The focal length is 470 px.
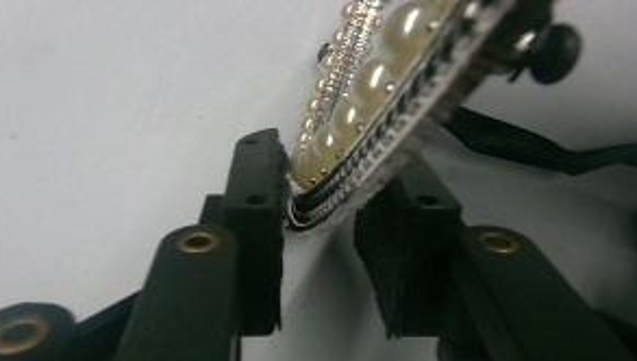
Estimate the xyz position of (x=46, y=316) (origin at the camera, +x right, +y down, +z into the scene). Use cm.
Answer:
(-3.6, 1.8, 6.0)

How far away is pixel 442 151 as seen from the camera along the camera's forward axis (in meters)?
0.142

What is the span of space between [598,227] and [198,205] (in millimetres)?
108

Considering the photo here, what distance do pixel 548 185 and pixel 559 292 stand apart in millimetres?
73

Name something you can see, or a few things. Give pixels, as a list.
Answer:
- black cord [590, 153]

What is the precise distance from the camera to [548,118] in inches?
5.71

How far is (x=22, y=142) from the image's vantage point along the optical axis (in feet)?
0.516

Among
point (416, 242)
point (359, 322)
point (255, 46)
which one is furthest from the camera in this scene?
point (255, 46)

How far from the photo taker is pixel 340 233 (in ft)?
0.419

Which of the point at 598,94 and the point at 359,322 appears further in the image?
the point at 598,94

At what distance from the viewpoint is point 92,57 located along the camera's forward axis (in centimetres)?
17.9

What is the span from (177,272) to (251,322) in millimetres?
22

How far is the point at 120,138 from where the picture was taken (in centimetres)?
15.5

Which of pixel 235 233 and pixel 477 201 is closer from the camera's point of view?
pixel 235 233

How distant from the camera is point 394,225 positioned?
0.271 ft

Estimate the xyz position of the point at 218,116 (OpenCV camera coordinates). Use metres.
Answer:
(-0.034, -0.021, 0.156)

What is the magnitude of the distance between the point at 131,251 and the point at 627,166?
140mm

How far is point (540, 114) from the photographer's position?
0.480 ft
